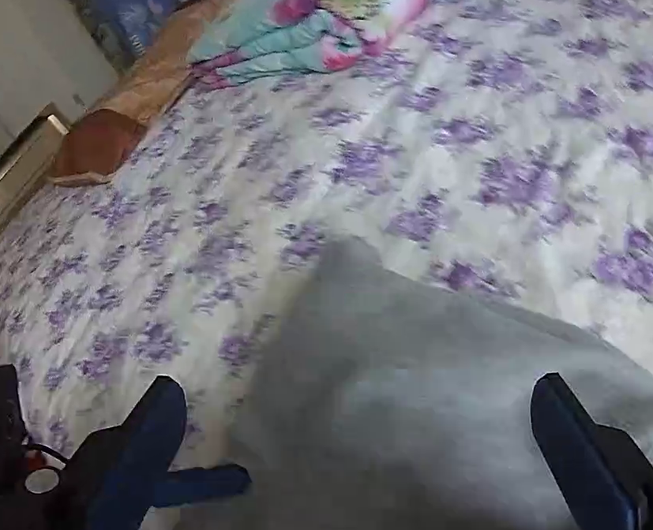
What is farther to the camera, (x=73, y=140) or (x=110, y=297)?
(x=73, y=140)

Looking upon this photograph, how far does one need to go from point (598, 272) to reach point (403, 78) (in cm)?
33.7

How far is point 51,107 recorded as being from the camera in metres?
1.534

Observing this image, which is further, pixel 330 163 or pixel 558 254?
pixel 330 163

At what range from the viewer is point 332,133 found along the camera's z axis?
0.479m

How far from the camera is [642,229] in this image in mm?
243

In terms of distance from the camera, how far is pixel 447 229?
1.103ft

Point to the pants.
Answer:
(421, 470)

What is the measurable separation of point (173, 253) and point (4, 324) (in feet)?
1.310

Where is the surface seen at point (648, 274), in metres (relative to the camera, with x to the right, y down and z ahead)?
(0.176, 0.006, 0.225)

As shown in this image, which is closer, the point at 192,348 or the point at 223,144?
the point at 192,348

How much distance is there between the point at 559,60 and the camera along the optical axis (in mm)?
392

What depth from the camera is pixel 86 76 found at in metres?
1.645

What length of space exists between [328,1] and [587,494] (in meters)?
0.578

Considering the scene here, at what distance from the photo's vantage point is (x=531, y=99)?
14.84 inches

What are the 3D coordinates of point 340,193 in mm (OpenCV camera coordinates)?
(12, -63, 425)

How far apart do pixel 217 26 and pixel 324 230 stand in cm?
55.2

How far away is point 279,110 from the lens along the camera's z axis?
0.595 meters
